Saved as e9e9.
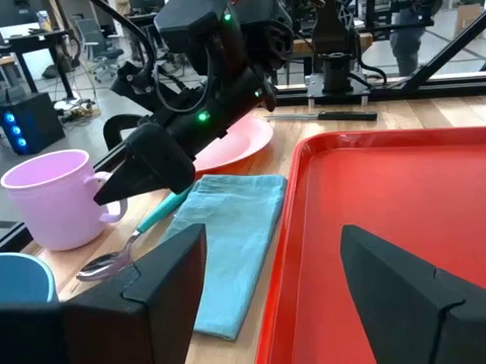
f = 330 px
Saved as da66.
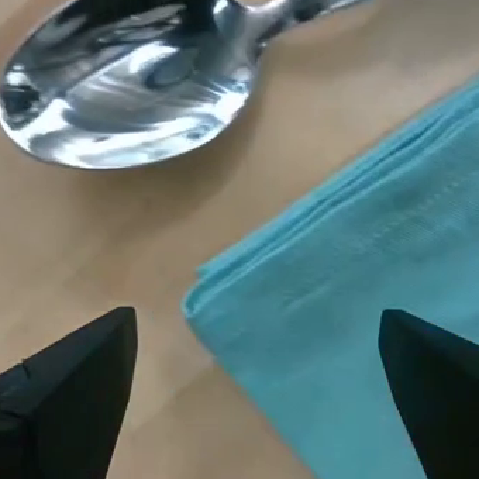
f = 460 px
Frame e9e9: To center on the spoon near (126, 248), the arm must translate left.
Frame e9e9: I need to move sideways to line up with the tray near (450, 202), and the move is 0.207 metres to the right.
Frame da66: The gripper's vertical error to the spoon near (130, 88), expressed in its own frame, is 0.055 metres up.
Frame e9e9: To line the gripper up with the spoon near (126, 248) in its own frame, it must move 0.125 metres down.
